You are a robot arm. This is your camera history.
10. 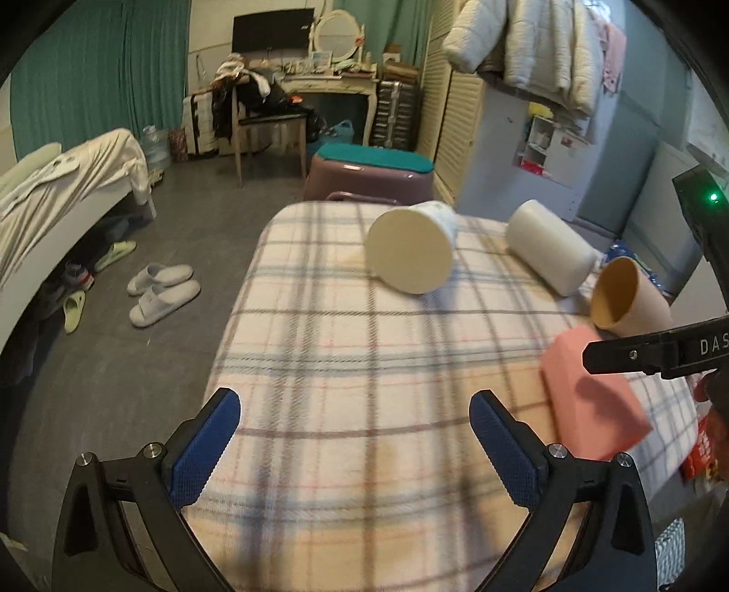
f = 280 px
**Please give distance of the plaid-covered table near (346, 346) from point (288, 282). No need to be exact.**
approx. 3 inches

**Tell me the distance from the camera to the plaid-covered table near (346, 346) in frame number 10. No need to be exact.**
approx. 7 inches

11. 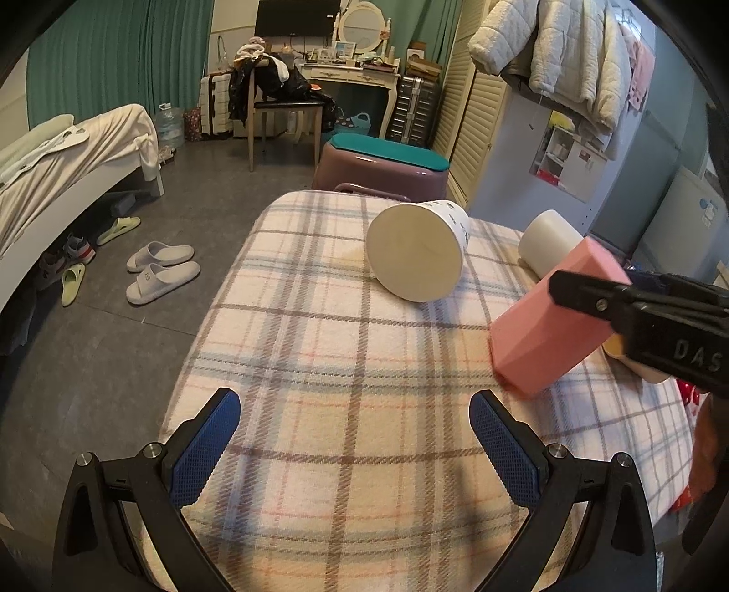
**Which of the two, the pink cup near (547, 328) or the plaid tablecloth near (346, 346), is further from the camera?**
the plaid tablecloth

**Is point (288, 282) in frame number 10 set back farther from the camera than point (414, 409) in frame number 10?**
yes

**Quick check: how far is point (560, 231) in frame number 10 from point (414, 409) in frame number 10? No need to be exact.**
approx. 10 inches

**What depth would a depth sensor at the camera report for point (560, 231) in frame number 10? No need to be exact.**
approx. 9 inches

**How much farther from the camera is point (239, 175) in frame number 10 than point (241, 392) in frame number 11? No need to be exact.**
53 inches

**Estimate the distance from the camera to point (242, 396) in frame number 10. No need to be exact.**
approx. 6 inches

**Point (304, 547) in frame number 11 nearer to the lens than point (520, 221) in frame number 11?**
yes

